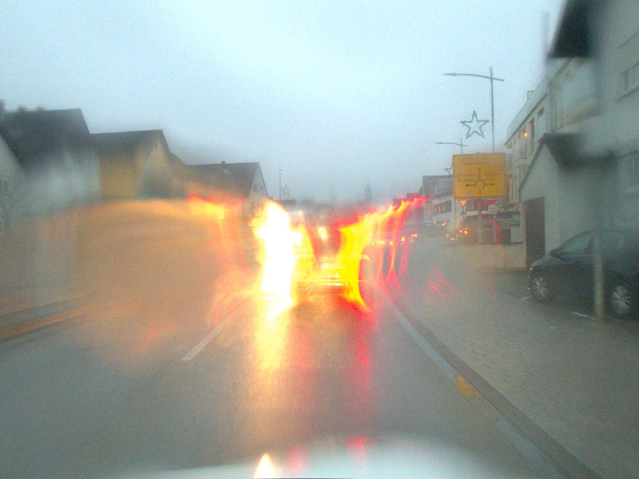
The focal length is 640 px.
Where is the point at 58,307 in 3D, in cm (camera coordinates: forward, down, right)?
(1323, 135, -542)

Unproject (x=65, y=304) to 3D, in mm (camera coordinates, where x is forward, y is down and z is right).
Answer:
(13735, 1336, -5465)

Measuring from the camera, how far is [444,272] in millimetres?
22498

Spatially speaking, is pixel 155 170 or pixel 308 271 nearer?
pixel 308 271

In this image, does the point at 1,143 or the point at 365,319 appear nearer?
the point at 365,319

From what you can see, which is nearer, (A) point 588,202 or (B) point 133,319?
(B) point 133,319

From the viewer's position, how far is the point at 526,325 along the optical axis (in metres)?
10.2

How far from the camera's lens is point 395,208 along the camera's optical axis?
2319cm

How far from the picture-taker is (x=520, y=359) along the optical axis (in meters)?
7.95

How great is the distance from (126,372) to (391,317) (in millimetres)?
6035

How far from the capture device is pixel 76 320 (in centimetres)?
1260

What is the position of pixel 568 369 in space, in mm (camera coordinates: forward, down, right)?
(7215, 1364, 2749)

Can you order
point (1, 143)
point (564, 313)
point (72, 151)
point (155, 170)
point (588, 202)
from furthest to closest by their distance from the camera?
point (155, 170) > point (72, 151) > point (1, 143) > point (588, 202) > point (564, 313)

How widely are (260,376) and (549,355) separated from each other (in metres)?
3.58

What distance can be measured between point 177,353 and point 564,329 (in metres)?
5.67

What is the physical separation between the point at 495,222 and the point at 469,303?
17.3 metres

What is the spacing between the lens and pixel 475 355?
8.21 m

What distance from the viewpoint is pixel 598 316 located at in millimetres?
10587

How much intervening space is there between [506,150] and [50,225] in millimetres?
42680

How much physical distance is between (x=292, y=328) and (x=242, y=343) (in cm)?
153

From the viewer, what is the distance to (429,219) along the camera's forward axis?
23.1 meters

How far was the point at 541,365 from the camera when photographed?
7.39m

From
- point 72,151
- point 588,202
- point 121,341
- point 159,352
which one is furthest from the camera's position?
point 72,151
